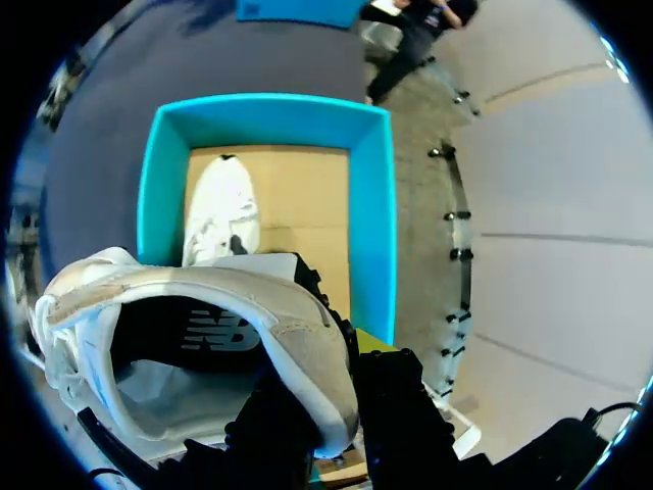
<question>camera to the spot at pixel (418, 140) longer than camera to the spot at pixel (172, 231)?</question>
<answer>Yes</answer>
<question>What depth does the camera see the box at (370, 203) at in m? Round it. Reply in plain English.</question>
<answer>Around 0.29m.</answer>
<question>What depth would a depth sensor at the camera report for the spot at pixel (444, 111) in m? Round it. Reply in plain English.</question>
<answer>I'd estimate 1.43m.</answer>
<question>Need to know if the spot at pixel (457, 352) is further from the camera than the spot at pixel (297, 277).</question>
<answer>Yes</answer>
